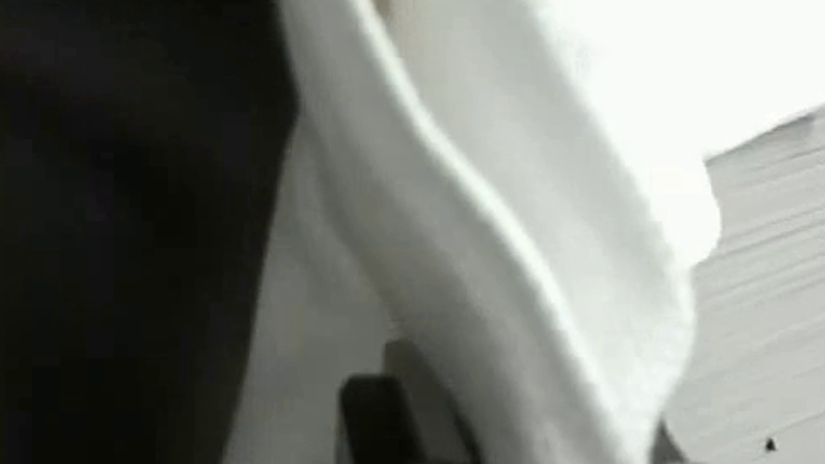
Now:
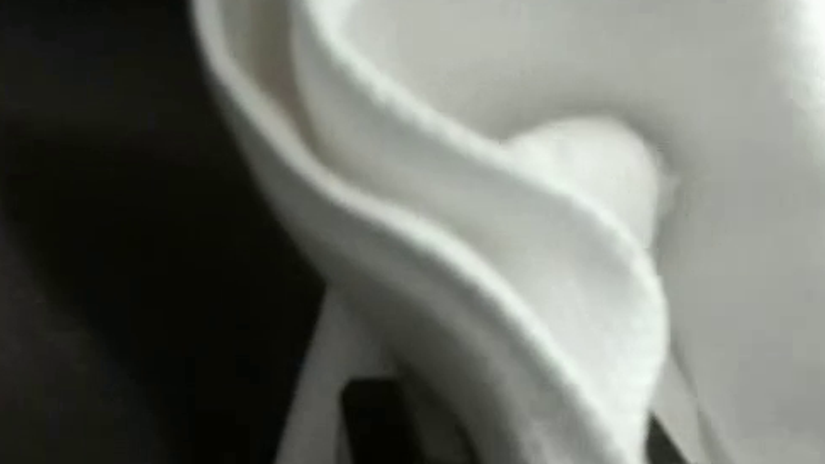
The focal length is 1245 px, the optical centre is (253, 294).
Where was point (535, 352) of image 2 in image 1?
moved
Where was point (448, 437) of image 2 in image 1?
on the gripper
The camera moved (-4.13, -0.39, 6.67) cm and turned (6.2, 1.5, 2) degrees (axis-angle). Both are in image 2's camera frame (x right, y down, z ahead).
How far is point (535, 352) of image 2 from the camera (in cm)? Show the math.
Same point in image 1: it moved, so can't triangulate
Estimated depth ≈ 12.1 cm
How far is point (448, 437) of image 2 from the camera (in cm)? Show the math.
Same point in image 1: it moves with the camera, so can't triangulate
Estimated depth ≈ 14.2 cm
